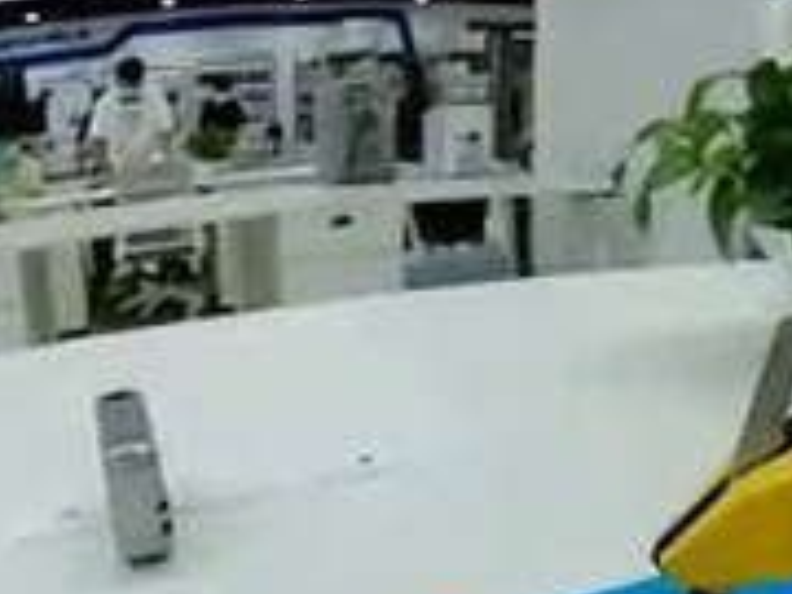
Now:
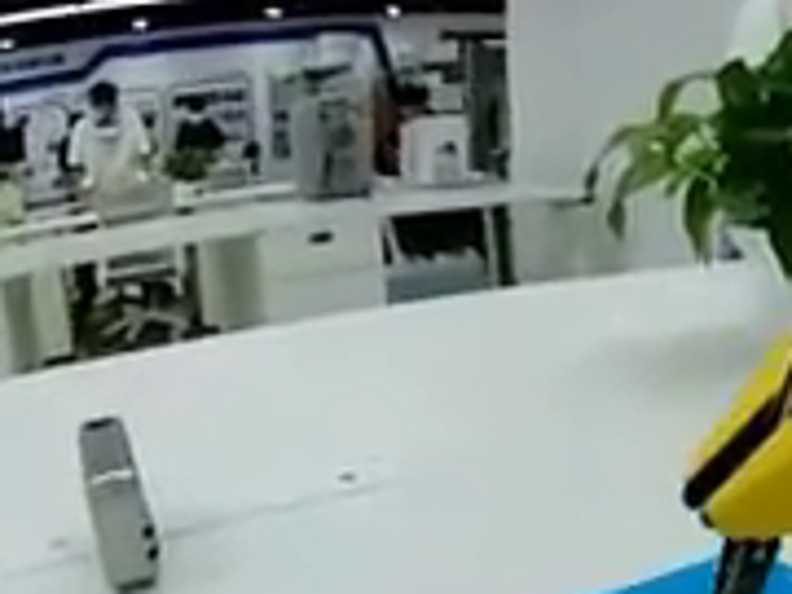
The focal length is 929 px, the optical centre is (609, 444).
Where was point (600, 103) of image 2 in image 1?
[627, 99]
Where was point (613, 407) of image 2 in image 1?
[626, 401]
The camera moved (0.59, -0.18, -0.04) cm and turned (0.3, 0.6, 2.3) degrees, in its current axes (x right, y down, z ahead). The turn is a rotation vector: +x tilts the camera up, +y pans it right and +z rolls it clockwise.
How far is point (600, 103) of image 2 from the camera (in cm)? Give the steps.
Match in image 1: (627, 99)
Lens distortion: too large to triangulate
Depth: about 317.1 cm
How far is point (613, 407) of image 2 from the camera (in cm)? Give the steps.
Match in image 1: (626, 401)
Lens distortion: small
With the camera's turn undone = (626, 401) rotated by (-0.3, -0.6, -2.3) degrees = (615, 405)
Parallax in x = 615 - 613 = 2 px, too small to triangulate
Depth: about 73.5 cm
